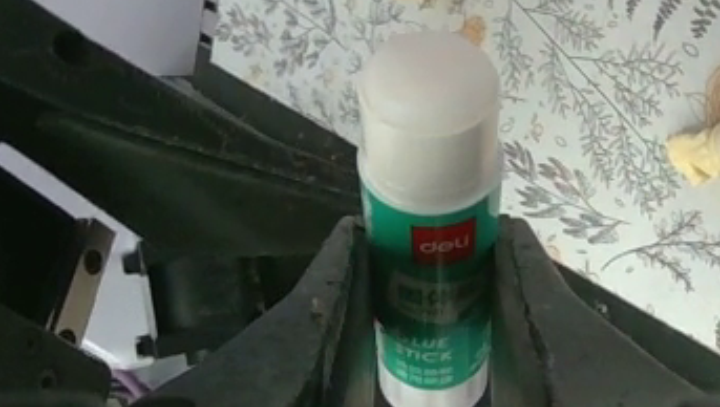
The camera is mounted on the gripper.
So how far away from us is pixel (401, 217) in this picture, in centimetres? ~11.9 cm.
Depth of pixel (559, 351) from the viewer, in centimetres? ~8.9 cm.
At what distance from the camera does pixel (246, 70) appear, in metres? ~0.711 m.
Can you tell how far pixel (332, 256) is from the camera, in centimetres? ~12.6 cm.
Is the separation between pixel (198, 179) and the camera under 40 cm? Yes.
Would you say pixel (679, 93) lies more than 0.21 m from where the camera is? Yes.
